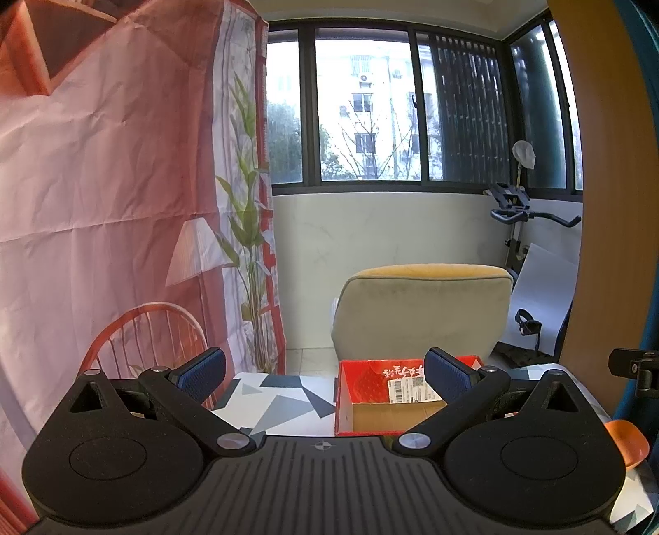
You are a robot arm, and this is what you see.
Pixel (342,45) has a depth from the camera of 1.72 m.
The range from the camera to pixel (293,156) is 1.92 m.
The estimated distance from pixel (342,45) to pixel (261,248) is 1.73 m.
